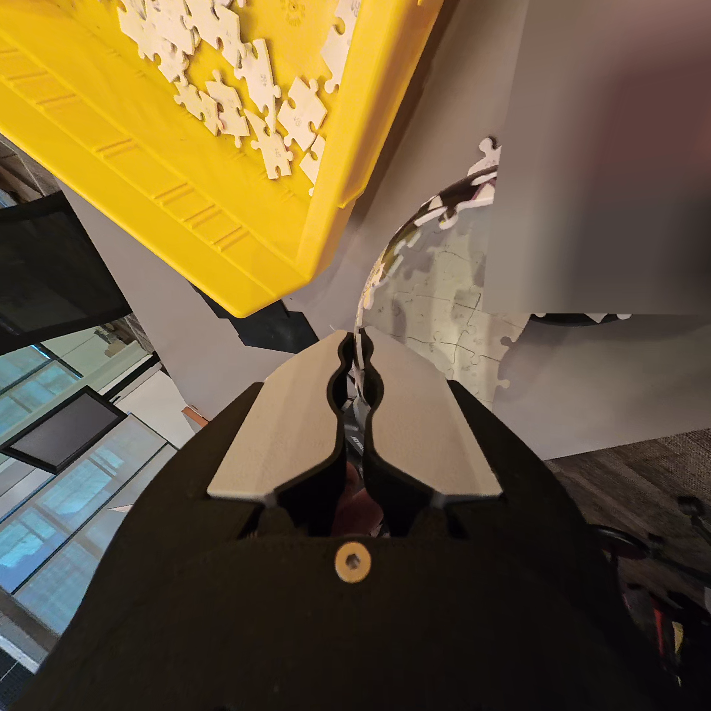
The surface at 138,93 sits 0.211 meters from the camera.
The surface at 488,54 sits 0.124 meters from the camera.
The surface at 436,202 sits 0.088 meters from the camera.
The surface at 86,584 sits 3.395 meters from the camera.
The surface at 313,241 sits 0.177 meters from the camera.
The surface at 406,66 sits 0.113 meters from the camera.
